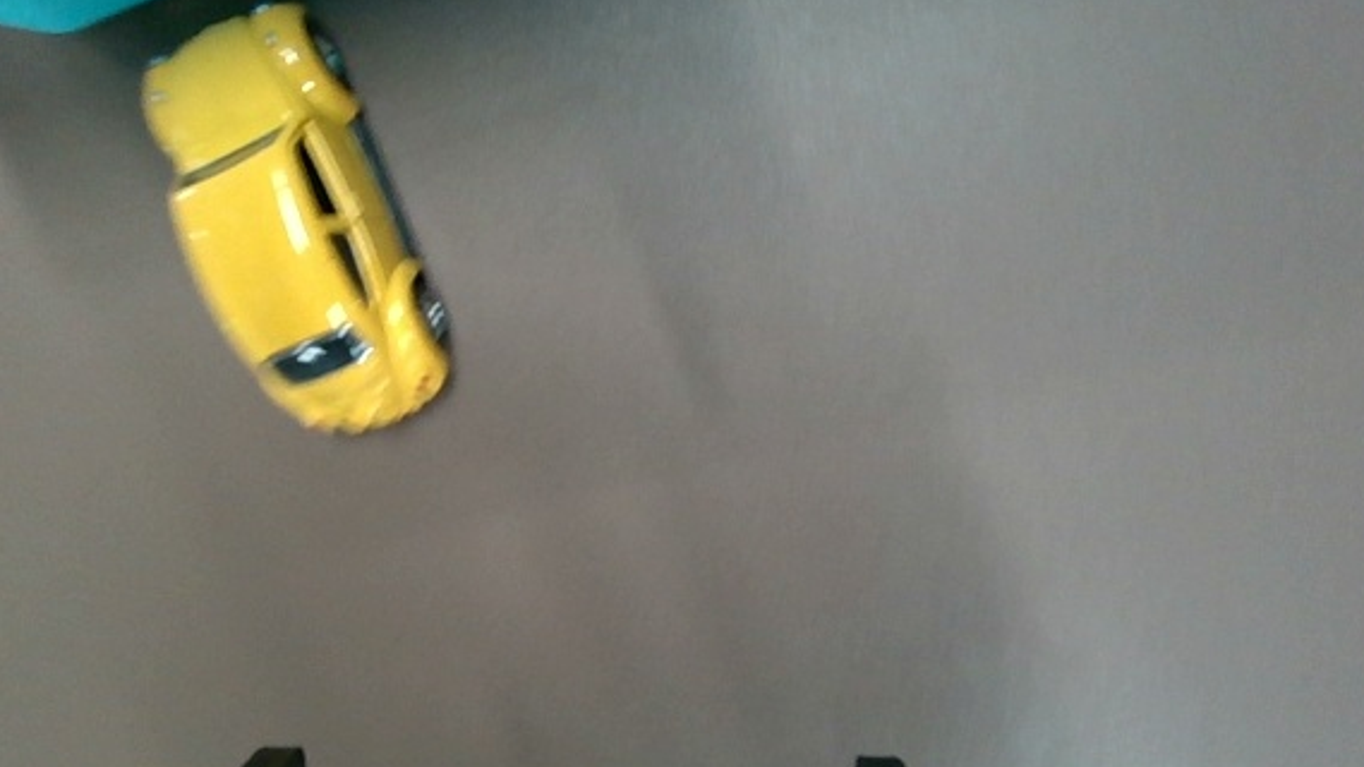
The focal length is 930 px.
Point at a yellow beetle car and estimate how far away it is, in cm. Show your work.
Position in the image: (296, 221)
Endpoints: (211, 29), (371, 430)
Span in pixels = √((371 − 211)² + (430 − 29)²) = 432 px
Real span ≈ 10.4 cm
Depth = focal length × real span / span in pixels = 930 × 10.4 / 432 = 22.4 cm
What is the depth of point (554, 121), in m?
0.232
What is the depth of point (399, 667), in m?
0.272
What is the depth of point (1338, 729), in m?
0.232
